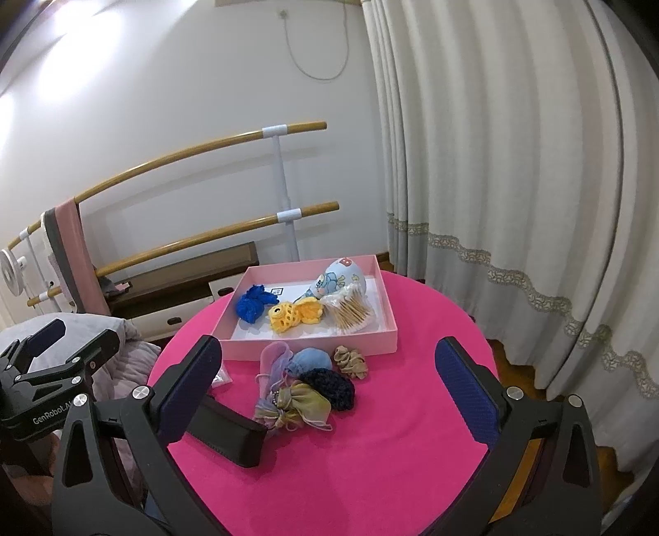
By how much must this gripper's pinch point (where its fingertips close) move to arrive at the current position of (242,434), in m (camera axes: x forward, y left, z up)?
(0.092, 0.092, -0.146)

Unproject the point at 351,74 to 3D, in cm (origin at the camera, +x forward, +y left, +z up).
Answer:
(142.1, -17.9, 135.1)

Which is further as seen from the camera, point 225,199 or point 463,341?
point 225,199

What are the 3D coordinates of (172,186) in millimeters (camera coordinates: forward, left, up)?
(1349, 979, 506)

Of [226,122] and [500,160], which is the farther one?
[226,122]

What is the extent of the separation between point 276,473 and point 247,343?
0.20m

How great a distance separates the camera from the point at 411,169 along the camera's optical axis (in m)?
1.37

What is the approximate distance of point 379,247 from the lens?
2.15 meters

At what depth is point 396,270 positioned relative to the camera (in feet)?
6.19

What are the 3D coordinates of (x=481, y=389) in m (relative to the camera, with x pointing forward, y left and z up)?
(0.070, -0.055, -0.044)

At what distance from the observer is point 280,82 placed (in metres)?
1.31

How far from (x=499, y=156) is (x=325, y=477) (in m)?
1.15

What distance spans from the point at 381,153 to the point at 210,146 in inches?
49.09

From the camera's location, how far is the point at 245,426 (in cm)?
22.8

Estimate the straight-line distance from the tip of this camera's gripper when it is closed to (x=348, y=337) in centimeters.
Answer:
22.8

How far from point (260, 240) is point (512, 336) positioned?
5.381 ft

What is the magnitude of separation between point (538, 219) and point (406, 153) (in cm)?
87.0

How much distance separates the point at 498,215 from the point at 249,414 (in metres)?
1.12

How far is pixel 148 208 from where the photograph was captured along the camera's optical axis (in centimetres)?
134.0

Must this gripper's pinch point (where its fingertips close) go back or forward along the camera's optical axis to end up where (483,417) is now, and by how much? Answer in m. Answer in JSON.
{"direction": "back", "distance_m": 0.065}

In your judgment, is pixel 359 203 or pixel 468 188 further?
pixel 359 203

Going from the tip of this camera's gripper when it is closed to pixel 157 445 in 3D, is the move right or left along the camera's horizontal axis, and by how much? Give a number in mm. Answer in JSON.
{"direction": "left", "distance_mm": 48}

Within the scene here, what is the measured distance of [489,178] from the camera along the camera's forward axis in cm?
93.8

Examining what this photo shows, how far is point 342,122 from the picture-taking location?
1.58 m

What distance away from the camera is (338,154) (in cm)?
168.2

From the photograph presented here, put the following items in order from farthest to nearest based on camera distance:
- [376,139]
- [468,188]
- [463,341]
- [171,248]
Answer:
[376,139] > [171,248] > [468,188] > [463,341]

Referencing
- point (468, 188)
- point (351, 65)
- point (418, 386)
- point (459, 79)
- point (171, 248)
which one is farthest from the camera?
point (351, 65)
